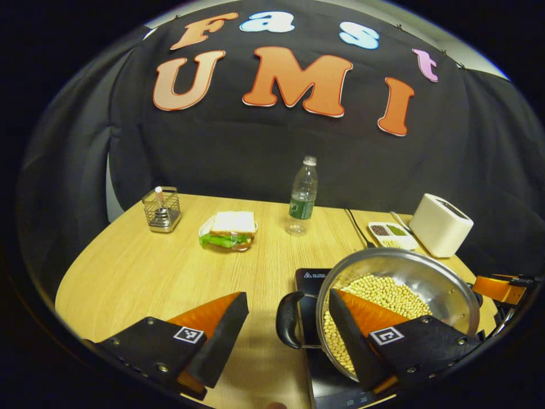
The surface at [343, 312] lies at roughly 9.6 centimetres from the camera.
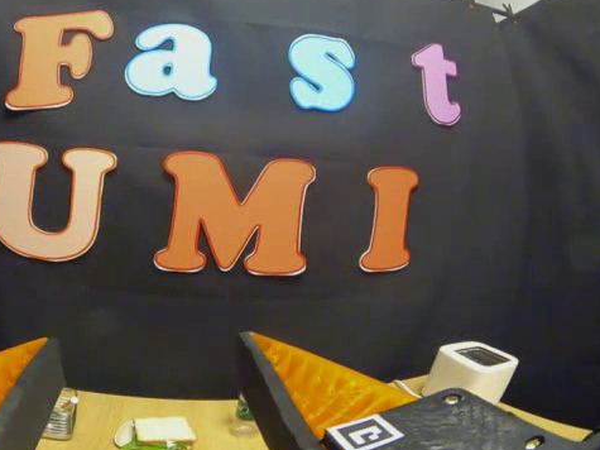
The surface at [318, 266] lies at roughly 101.0 centimetres from the camera.
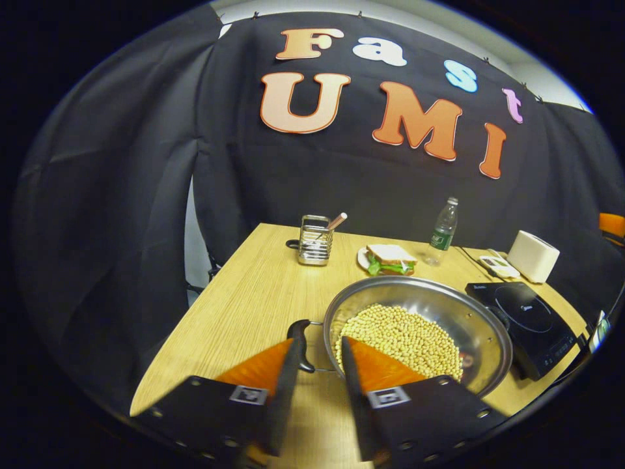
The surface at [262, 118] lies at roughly 65.8 centimetres from the camera.
